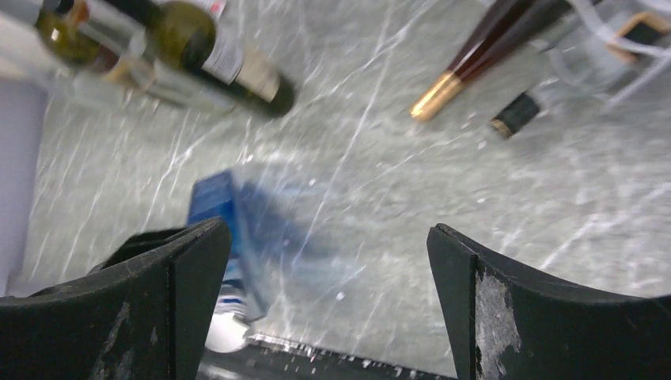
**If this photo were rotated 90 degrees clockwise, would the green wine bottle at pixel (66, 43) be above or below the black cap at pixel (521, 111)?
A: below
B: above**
B: above

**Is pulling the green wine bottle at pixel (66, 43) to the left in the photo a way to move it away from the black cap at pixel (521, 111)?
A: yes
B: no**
A: yes

